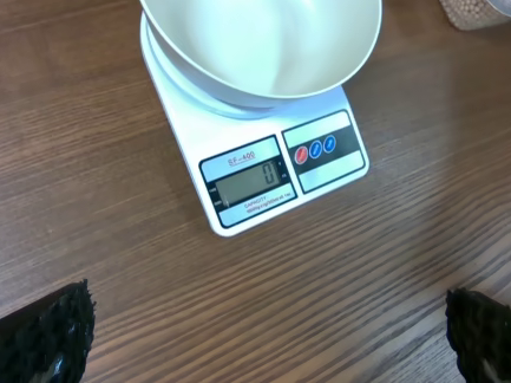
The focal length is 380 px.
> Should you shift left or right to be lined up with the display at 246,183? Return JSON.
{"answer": "left"}
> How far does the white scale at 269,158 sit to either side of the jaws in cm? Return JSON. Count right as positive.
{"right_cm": -0.8}
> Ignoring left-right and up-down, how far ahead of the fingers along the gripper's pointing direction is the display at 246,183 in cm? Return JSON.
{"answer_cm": 19.4}
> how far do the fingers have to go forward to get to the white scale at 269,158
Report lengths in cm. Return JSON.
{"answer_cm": 21.1}
